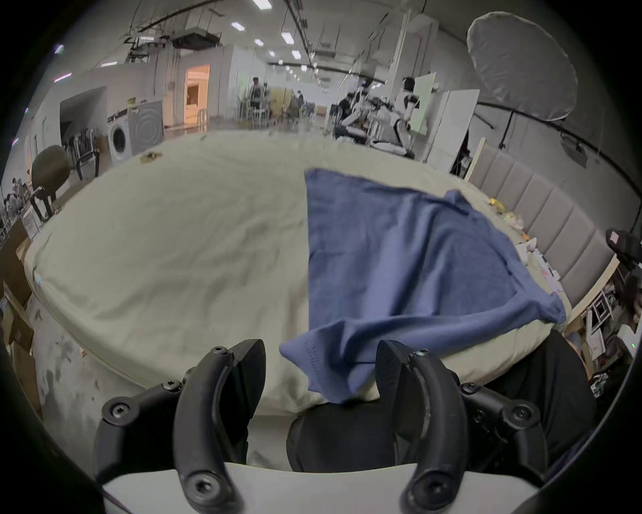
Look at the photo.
the surface at 184,248 distance from the surface at 344,240 = 21.0 centimetres
the surface at 237,382 distance from the surface at 234,232 = 20.6 centimetres
the surface at 191,121 distance from the surface at 339,170 = 750.0 centimetres
closer one (the surface at 237,382, the surface at 344,240) = the surface at 237,382
less depth (the surface at 355,260 vs the surface at 339,170) = the surface at 355,260
